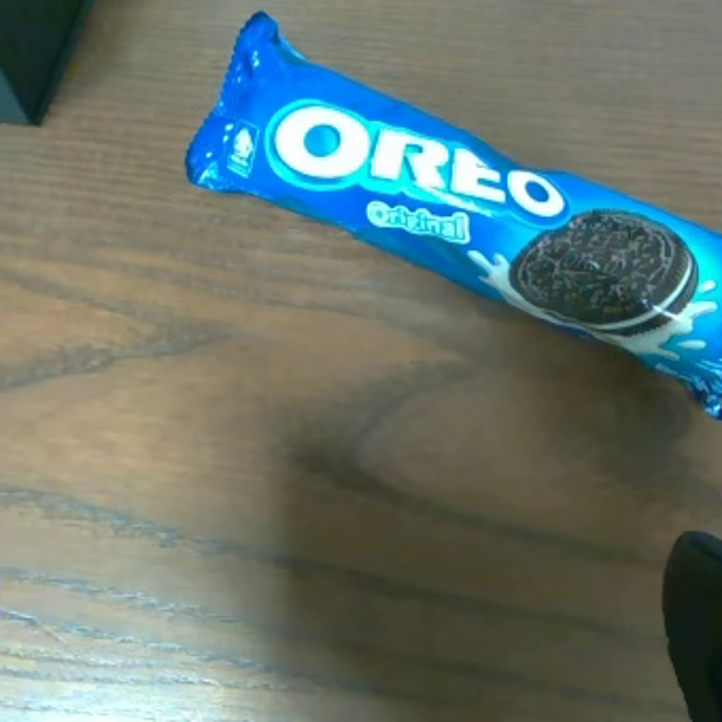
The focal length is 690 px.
What's the horizontal offset of the blue Oreo pack at (497, 211) from the tool tip in this view? right: 1.9 in
how far forward must the claw go to be level with the blue Oreo pack at (497, 211) 4.6 in
Point the gripper at the blue Oreo pack at (497, 211): going by the camera picture, up or down? up
